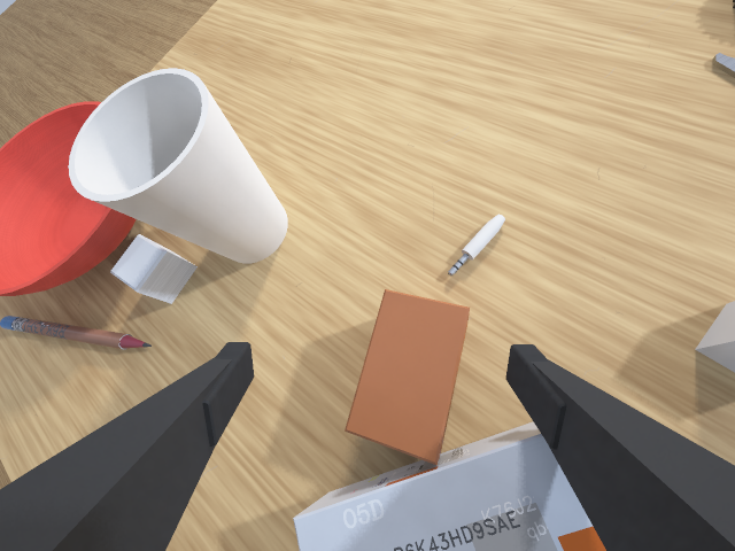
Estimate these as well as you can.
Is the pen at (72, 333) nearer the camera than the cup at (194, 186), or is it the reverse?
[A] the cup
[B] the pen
A
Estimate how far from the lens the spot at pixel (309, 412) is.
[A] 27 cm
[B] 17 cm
B
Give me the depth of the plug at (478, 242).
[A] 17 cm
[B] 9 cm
A
